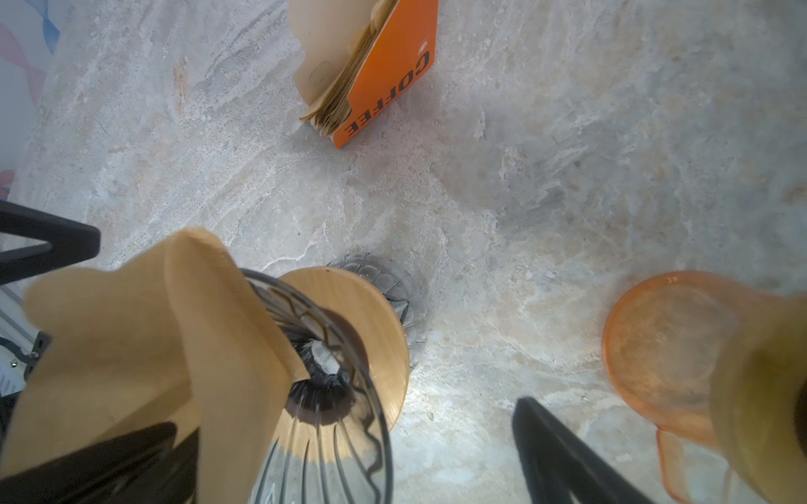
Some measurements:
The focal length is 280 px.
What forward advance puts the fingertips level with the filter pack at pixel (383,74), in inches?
6.7 in
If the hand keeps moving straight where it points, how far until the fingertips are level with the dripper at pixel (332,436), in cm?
3.1 cm
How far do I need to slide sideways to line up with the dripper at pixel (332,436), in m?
left 0.025 m
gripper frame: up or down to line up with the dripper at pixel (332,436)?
down
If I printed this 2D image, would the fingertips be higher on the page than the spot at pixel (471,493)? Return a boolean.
true
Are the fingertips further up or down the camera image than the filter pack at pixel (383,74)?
down
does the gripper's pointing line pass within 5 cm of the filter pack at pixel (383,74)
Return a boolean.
false
